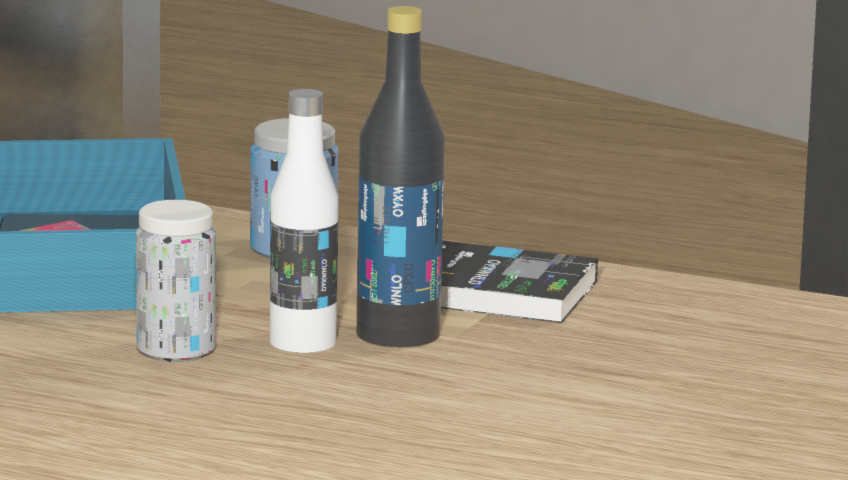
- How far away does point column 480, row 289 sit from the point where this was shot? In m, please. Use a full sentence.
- Along the camera's viewing axis, point column 480, row 289 is 3.18 m out.
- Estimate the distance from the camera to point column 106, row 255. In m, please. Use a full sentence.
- The picture puts point column 106, row 255 at a depth of 3.15 m.
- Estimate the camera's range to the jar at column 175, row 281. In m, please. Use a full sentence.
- The jar at column 175, row 281 sits 3.02 m from the camera.
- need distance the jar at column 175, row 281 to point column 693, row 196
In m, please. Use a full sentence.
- distance from the jar at column 175, row 281 to point column 693, row 196 is roughly 3.52 m
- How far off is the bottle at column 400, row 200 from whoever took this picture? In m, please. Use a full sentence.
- The range from the camera to the bottle at column 400, row 200 is 3.05 m.
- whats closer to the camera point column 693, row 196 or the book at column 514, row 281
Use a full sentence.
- Between point column 693, row 196 and the book at column 514, row 281, the one closer to the camera is the book at column 514, row 281.
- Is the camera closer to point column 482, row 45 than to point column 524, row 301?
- No
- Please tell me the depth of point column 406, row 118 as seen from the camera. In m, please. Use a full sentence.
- The camera is separated from point column 406, row 118 by 3.04 m.
